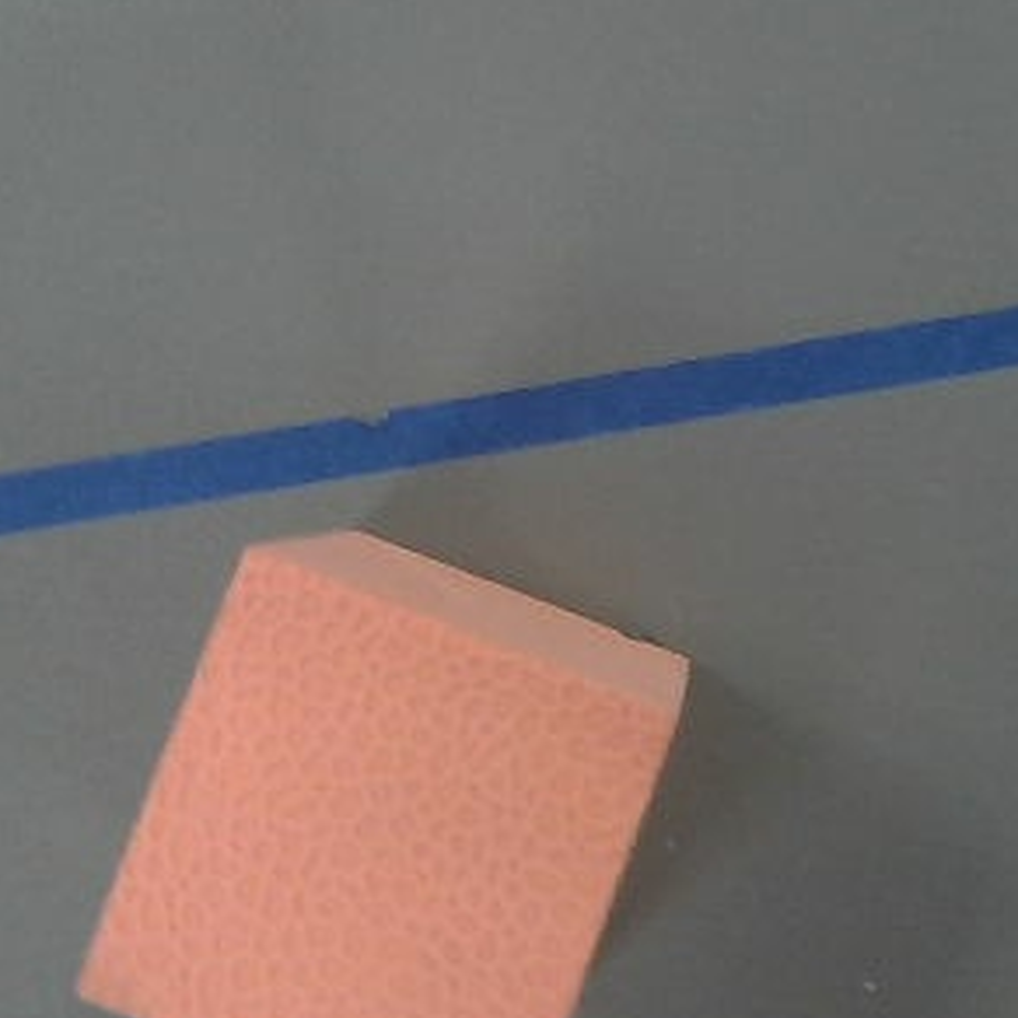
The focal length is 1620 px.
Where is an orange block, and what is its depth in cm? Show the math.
Location: (407, 778)
Opposite edges: (165, 747), (607, 914)
Apparent size = sqrt((607 - 165)**2 + (914 - 747)**2) = 472 px
True size ~ 6.0 cm
Distance from the camera = focal length * true size / apparent size = 1620 * 6.0 / 472 = 20.6 cm
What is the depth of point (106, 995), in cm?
20.4
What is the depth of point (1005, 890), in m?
0.268
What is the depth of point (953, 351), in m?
0.272
